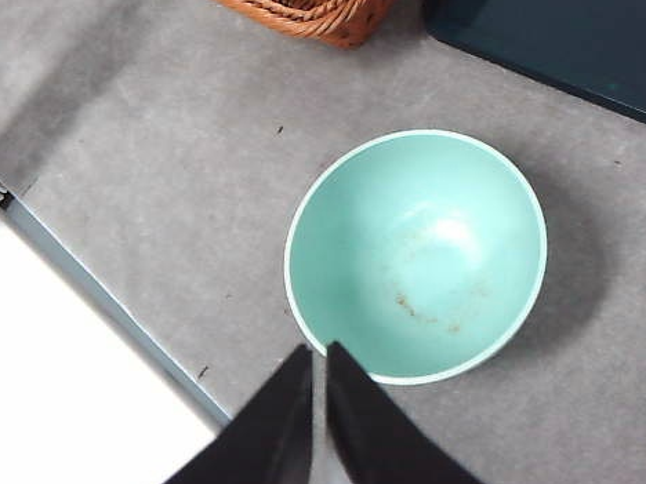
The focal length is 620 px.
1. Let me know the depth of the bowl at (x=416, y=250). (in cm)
33.8 cm
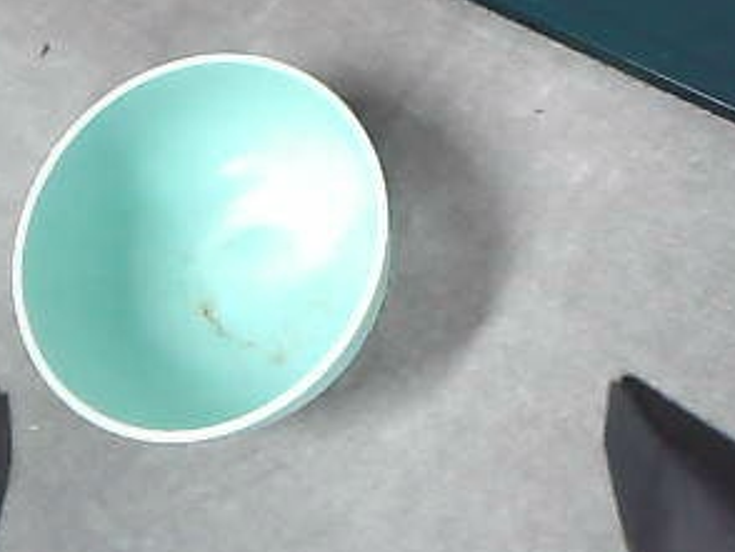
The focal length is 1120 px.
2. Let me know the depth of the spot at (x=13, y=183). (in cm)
42.2 cm
